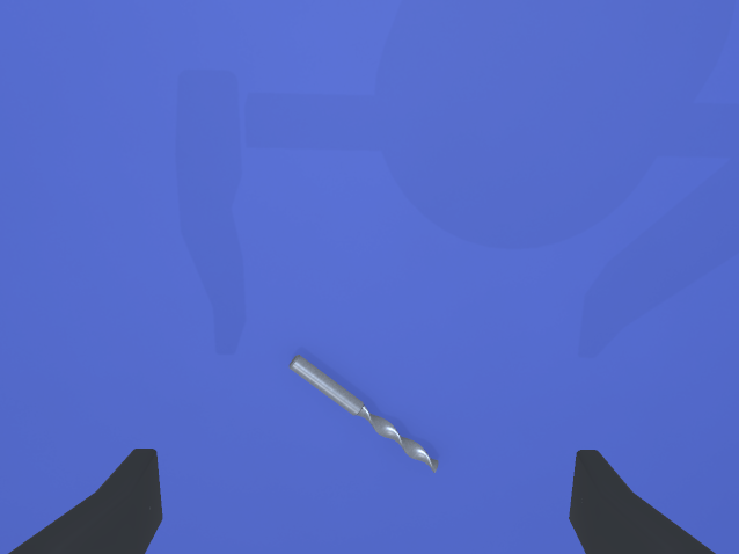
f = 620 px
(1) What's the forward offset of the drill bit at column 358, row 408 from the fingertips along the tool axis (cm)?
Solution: 4 cm
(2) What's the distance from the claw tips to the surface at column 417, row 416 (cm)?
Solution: 5 cm
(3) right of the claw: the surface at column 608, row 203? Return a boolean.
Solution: True
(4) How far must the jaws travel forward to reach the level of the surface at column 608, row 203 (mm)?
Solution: 44 mm
